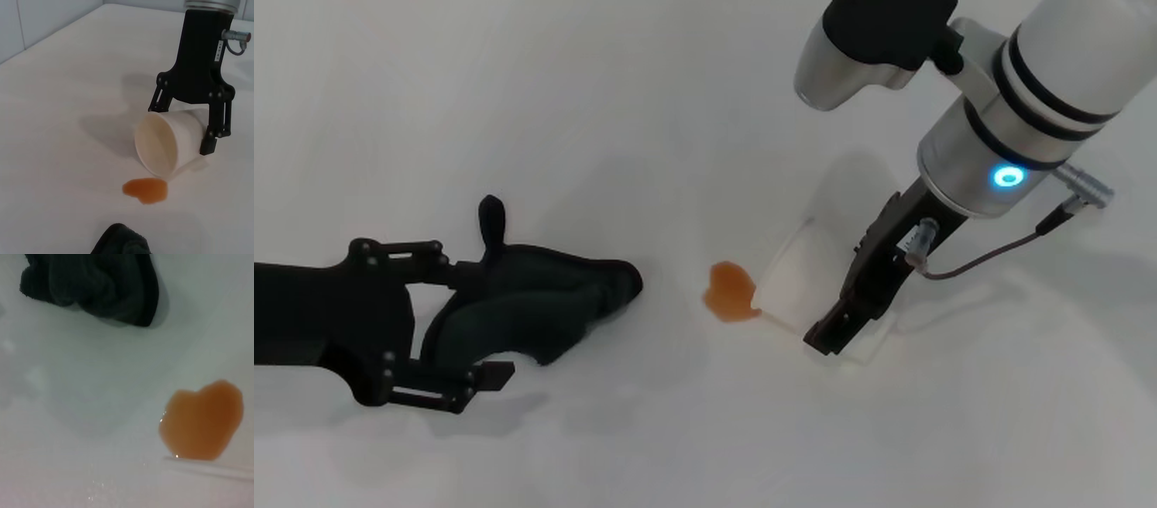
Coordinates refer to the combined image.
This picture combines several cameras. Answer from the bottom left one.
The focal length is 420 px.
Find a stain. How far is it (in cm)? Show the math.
Pixel: (204, 417)
Edges: (177, 457), (224, 380)
Apparent size = √((224 − 177)² + (457 − 380)²) = 90 px
True size ≈ 4.9 cm
Depth = focal length × true size / apparent size = 420 × 4.9 / 90 = 22.9 cm
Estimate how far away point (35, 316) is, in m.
0.270
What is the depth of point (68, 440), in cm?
23.7
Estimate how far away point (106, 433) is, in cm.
23.5
